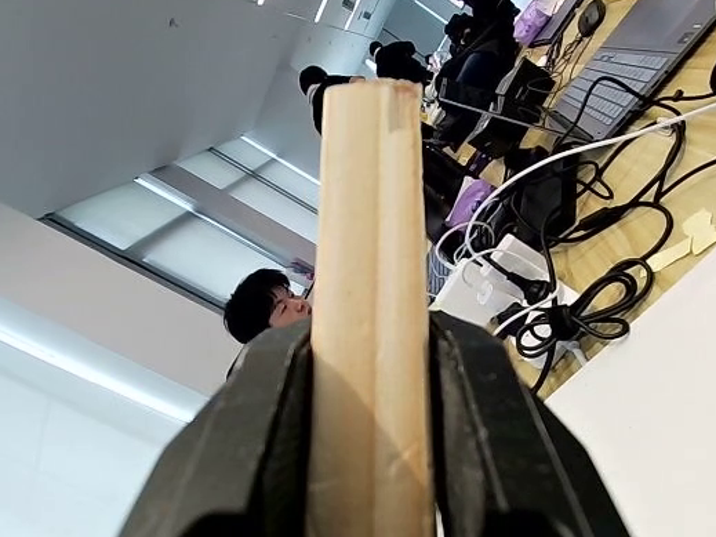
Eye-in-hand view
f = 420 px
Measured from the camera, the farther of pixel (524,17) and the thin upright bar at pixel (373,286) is pixel (524,17).
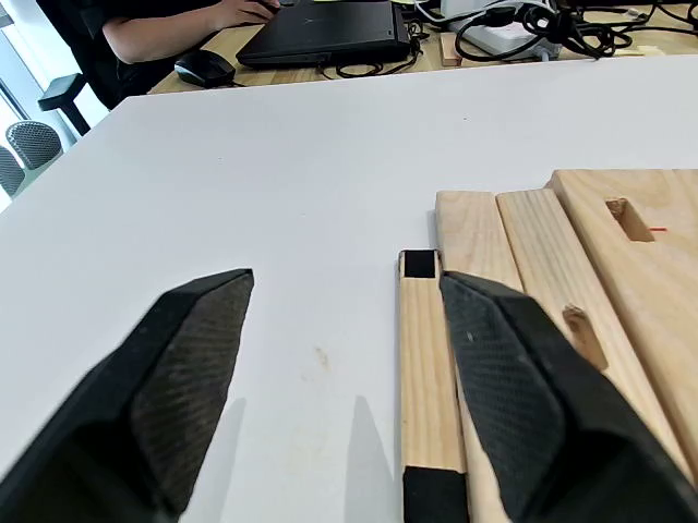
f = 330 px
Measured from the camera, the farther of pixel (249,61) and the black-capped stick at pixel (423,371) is pixel (249,61).
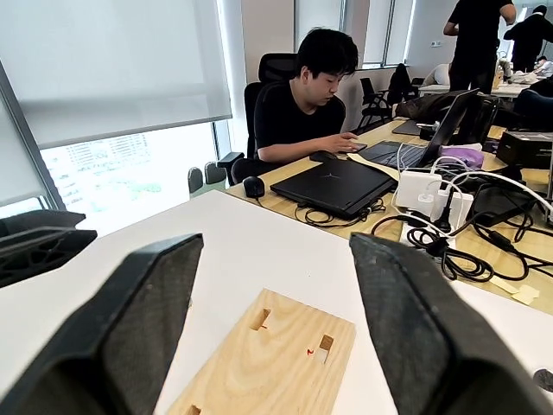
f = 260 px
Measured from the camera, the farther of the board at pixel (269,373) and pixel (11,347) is pixel (11,347).
